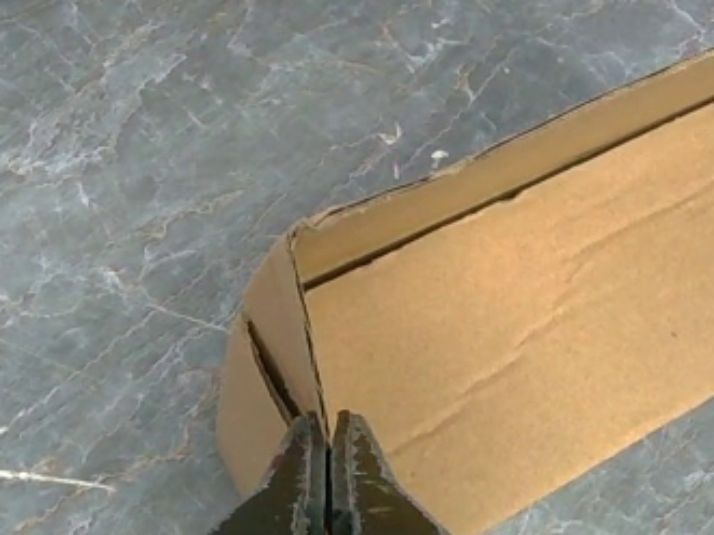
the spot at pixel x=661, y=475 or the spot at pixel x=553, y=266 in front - the spot at pixel x=553, y=266
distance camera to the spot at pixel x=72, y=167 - 0.375 meters
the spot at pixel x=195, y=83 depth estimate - 0.401 meters
